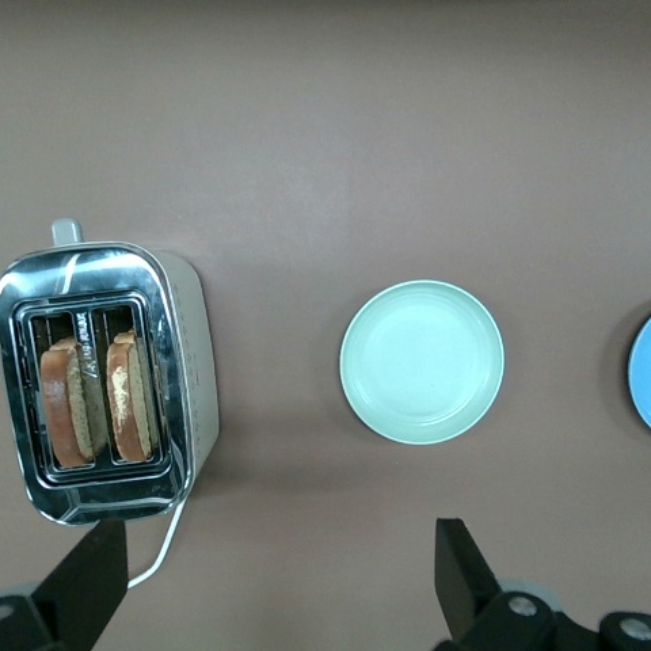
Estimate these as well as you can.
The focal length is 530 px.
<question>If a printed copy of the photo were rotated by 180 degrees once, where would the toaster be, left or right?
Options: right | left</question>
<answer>right</answer>
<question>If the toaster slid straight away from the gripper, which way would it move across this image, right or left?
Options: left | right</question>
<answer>left</answer>
